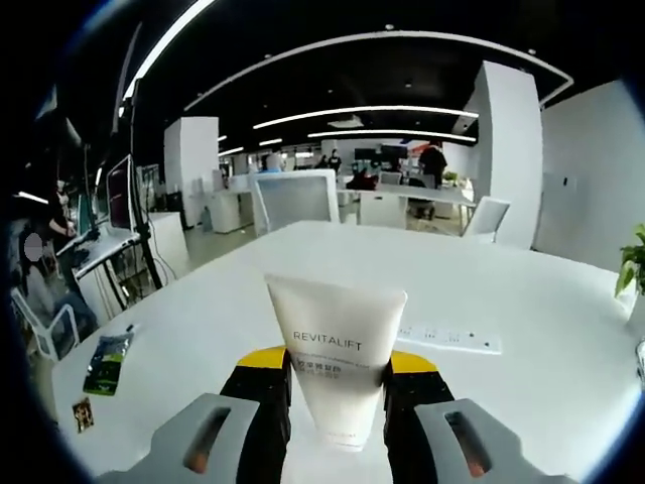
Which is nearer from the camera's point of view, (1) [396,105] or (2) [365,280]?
(2) [365,280]

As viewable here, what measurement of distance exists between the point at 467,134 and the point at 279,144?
5160 millimetres

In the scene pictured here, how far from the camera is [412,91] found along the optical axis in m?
2.99

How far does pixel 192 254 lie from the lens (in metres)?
2.47

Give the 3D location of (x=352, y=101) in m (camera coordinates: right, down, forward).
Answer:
(0.345, -3.217, 3.688)

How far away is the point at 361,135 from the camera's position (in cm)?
491.9

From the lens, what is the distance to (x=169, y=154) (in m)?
3.13

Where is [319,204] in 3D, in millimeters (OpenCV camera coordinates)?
(-79, -242, 1041)

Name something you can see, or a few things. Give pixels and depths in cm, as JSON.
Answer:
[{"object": "REVITALIFT tube", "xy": [337, 349], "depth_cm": 8.3}]

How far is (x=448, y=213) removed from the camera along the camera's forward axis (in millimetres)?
3875

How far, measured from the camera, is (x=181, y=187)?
3289 millimetres

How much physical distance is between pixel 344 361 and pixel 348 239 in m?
0.65

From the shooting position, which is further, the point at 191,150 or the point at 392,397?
the point at 191,150

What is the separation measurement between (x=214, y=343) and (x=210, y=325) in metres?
0.05

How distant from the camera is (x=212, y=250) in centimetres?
259.4

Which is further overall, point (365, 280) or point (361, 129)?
point (361, 129)

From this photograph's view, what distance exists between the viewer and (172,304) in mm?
362

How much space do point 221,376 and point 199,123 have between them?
16.076 feet
